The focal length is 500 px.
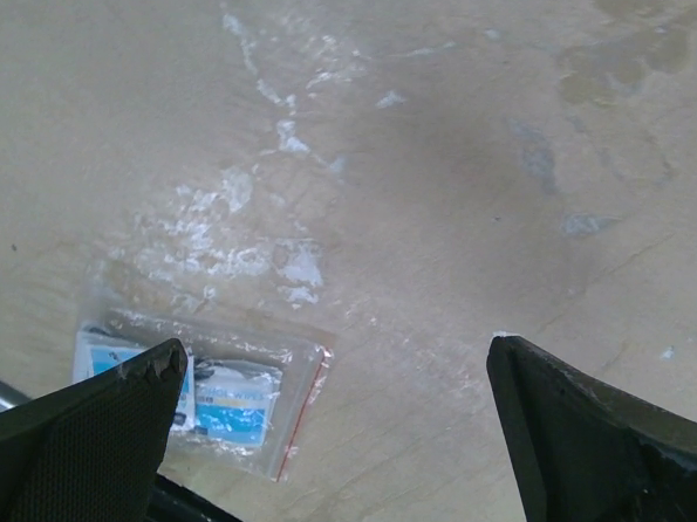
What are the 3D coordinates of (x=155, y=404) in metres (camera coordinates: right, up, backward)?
(-0.048, -0.036, -0.128)

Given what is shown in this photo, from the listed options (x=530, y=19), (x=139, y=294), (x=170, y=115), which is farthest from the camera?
(x=139, y=294)

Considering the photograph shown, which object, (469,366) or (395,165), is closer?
(395,165)

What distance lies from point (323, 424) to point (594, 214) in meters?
0.176

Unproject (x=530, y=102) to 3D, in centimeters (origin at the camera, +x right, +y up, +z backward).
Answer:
(8.1, 7.1, -22.1)

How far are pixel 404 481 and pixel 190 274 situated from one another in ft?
0.538

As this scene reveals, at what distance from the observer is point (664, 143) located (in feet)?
0.730

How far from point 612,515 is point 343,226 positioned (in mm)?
176

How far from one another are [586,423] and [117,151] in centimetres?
22.5

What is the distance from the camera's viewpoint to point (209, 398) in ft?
0.859

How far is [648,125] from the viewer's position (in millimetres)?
221

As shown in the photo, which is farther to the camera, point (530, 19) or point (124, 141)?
point (124, 141)

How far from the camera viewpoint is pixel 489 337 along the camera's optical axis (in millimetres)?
254

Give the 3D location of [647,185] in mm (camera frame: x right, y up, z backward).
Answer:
(140, 36, -228)

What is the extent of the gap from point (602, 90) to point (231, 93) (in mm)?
166

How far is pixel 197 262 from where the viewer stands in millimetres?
251

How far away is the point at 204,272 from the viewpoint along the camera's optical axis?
252 millimetres

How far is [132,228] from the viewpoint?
0.814ft

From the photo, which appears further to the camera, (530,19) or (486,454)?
(486,454)

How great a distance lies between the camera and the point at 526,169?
0.753 ft

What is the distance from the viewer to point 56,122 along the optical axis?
0.774 feet

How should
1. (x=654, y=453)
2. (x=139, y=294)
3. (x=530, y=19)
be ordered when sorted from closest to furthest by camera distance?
(x=654, y=453)
(x=530, y=19)
(x=139, y=294)

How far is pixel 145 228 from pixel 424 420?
0.174m
